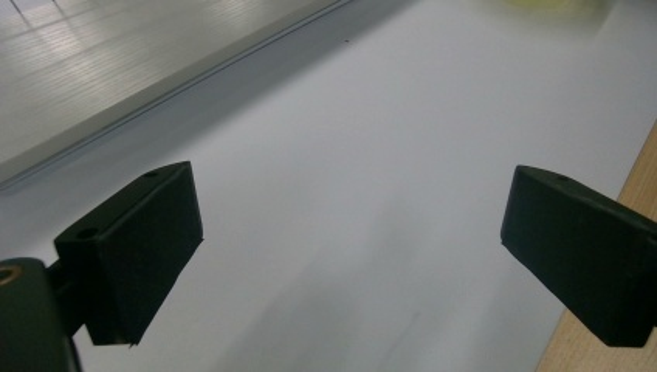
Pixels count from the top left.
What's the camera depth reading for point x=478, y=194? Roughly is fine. 18 cm.
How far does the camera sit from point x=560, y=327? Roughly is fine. The camera is 14 cm from point x=560, y=327.
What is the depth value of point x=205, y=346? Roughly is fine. That's 13 cm.
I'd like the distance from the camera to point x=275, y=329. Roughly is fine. That's 13 cm.
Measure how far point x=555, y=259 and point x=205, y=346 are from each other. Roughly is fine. Around 12 cm, point to point.
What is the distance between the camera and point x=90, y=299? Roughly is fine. 6 cm.
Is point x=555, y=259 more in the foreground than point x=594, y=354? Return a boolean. True
